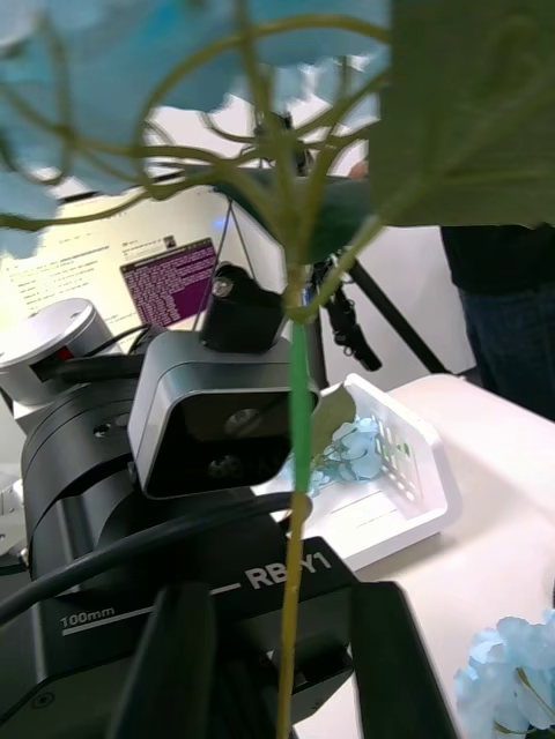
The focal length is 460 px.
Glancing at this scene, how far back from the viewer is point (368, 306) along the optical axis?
7.063ft

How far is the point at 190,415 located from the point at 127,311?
1.719 metres

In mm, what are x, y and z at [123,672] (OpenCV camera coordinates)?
(-36, 73, 109)

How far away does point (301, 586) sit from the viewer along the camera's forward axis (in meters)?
0.137

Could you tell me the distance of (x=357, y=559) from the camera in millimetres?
481

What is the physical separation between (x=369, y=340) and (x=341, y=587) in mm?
2134

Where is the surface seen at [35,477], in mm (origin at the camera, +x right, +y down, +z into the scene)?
(-96, 43, 183)

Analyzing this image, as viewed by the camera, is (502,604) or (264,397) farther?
(502,604)

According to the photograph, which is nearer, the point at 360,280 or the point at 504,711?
the point at 504,711

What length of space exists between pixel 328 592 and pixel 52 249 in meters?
1.695

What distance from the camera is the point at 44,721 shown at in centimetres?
10.4

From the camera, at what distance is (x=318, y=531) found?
1.891 feet

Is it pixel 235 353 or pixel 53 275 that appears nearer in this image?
pixel 235 353

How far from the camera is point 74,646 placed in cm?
10.5

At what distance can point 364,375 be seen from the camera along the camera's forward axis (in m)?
2.253

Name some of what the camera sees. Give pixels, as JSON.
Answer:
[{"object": "stem", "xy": [298, 462]}]

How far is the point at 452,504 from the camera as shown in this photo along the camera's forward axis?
49.3 cm

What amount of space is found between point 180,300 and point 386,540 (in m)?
1.458
